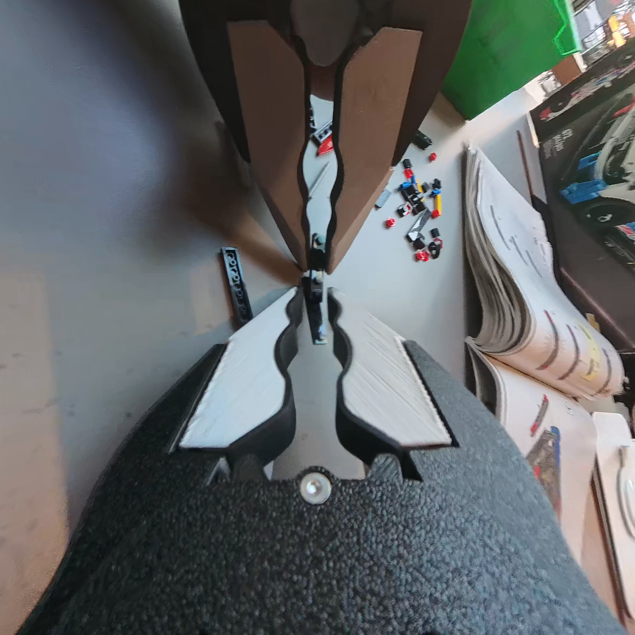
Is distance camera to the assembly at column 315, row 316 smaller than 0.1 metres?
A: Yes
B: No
B: No
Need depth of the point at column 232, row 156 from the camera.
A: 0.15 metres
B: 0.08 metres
A: 0.15 metres
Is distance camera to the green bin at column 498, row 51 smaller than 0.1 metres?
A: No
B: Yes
A: No
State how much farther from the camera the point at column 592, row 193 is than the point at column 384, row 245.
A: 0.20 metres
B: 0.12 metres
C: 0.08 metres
A: 0.20 metres
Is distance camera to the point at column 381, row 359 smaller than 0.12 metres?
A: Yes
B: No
A: Yes
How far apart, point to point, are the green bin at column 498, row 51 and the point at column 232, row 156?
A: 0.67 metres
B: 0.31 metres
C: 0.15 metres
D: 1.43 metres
B: 0.31 metres
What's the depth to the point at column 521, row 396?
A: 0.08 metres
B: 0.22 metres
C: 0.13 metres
B: 0.22 metres
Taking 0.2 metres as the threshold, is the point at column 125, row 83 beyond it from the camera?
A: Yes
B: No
B: No
